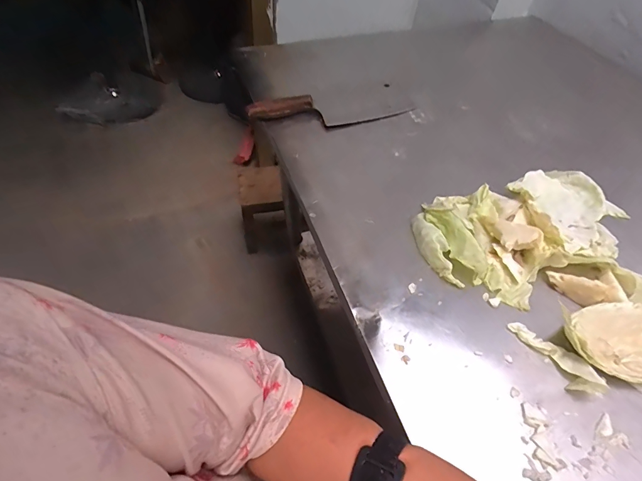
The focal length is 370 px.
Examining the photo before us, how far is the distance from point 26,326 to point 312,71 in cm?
74.3

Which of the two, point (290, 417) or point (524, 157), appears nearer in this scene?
point (290, 417)

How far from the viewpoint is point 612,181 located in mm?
574

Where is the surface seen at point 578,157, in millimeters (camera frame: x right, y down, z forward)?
(425, -136, 611)

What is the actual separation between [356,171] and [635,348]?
39.1 centimetres

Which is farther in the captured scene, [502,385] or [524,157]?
[524,157]

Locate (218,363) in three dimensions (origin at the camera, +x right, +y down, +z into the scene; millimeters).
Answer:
(-75, 91, 272)

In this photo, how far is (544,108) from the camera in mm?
719

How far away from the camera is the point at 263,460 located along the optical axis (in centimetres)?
30.0

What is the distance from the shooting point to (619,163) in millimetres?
604

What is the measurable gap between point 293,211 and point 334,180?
65.6cm

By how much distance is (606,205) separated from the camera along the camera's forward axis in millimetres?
527

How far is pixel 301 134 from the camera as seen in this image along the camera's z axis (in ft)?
2.05

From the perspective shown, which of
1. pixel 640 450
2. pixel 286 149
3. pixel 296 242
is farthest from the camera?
pixel 296 242

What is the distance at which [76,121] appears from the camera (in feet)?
6.45

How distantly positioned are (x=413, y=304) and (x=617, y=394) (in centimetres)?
21.1

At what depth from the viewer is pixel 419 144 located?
61.8 centimetres

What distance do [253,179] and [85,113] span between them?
130.7cm

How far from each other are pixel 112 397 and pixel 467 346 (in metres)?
0.33

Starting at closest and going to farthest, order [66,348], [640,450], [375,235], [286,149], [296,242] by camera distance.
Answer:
[66,348] → [640,450] → [375,235] → [286,149] → [296,242]

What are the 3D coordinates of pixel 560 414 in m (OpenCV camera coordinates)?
(0.223, 0.163, 0.345)

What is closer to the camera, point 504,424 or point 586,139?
point 504,424

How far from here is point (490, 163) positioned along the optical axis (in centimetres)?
59.7
